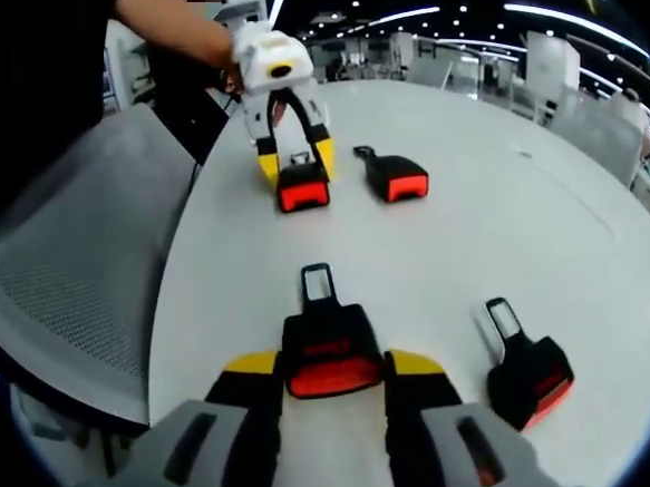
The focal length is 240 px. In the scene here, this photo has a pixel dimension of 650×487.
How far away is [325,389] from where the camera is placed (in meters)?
0.096

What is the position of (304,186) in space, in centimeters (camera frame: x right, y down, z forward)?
(-1.9, -5.4, 22.0)

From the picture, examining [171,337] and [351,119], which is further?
[351,119]

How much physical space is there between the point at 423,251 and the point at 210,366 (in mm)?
181

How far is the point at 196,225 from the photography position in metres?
0.248

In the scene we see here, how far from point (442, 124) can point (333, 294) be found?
503 millimetres

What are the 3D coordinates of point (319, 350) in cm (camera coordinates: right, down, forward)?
(-0.3, 5.1, 10.4)

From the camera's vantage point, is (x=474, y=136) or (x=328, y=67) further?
(x=328, y=67)

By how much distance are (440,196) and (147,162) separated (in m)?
0.405

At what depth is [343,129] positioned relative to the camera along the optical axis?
0.435 m

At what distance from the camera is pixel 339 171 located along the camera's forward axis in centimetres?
29.5

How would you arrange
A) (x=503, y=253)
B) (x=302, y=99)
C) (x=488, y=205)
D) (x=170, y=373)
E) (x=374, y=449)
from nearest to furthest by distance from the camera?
(x=374, y=449) → (x=170, y=373) → (x=503, y=253) → (x=488, y=205) → (x=302, y=99)

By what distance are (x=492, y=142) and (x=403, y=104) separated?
360mm

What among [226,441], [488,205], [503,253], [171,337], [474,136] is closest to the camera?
[226,441]

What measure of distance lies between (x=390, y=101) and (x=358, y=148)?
1.637 ft

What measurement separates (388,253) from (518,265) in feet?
0.399

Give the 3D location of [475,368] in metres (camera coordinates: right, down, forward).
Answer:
(0.091, 0.074, 0.105)

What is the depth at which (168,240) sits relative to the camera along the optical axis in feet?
0.855

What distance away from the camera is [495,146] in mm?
351

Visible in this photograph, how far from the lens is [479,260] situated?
0.164 meters

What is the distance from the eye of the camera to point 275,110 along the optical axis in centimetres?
26.3

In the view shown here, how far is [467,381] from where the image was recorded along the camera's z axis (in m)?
0.101
